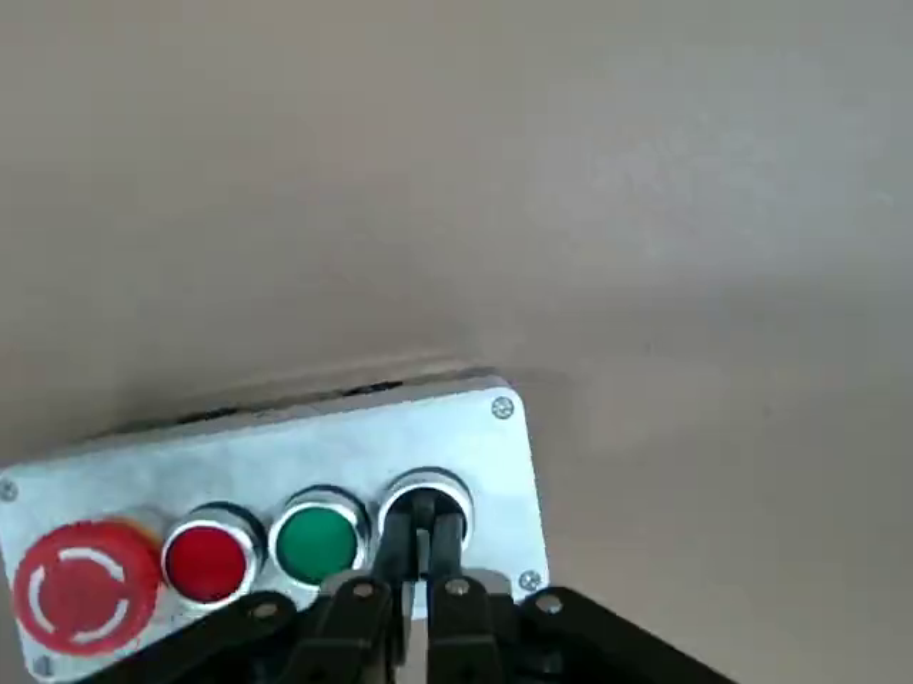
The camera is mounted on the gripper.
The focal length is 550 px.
**Question:** hand lined up w/ the control box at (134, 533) to within 4 centimetres? (yes/no)
**Answer:** No.

**Question:** To get the tool pointing straight at the green button at (315, 542), which way do I go and by how much? (in cm)
**Answer:** Left by 3.3 centimetres; down by 0.3 centimetres.

**Question:** from the fingertips, is the large red button at (87, 580) under 15 centimetres away
(yes/no)
**Answer:** Yes.

**Question:** How much distance separates the camera from the control box? (in cm)
**Answer:** 15.8 centimetres.

